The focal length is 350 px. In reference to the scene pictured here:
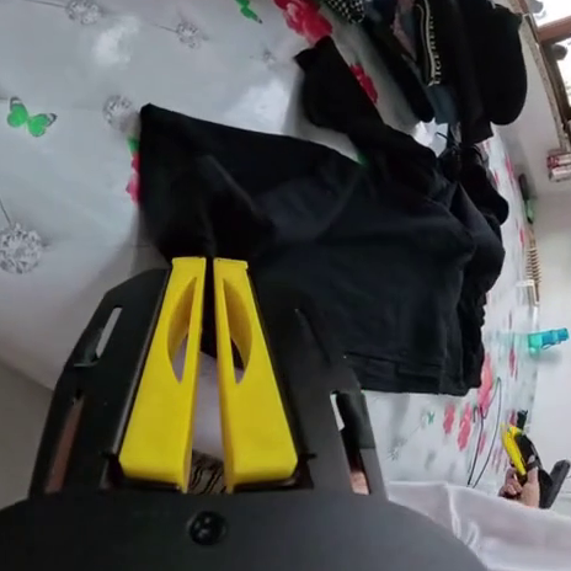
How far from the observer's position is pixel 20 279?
0.184m

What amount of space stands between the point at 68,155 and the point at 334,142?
34.7 centimetres

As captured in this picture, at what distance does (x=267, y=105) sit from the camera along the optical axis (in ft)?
1.204

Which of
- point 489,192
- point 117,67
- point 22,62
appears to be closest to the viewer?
point 22,62

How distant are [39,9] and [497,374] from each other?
4.853 ft

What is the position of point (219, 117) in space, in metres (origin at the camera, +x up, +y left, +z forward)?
(0.168, 0.061, 0.317)

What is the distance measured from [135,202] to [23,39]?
0.560ft

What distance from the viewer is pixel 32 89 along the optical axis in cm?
18.5

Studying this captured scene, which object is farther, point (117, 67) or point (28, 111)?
point (117, 67)

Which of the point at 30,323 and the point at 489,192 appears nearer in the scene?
the point at 30,323

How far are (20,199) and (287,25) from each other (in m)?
0.435

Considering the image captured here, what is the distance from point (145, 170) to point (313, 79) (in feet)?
0.982

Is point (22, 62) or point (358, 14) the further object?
point (358, 14)

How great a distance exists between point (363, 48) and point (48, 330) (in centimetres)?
68.8

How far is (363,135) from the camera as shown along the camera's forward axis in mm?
471

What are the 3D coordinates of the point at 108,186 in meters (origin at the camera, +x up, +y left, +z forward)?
(0.075, 0.133, 0.232)

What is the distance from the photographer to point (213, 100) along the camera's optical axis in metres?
0.312

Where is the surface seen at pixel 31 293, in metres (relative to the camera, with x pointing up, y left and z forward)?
(-0.008, 0.168, 0.190)

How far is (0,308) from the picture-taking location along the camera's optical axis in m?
0.177

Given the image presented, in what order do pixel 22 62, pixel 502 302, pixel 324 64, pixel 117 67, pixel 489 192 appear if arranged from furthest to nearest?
pixel 502 302 > pixel 489 192 > pixel 324 64 > pixel 117 67 > pixel 22 62

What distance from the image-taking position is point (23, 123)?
0.182 metres

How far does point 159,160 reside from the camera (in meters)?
0.258

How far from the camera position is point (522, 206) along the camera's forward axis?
196.8cm
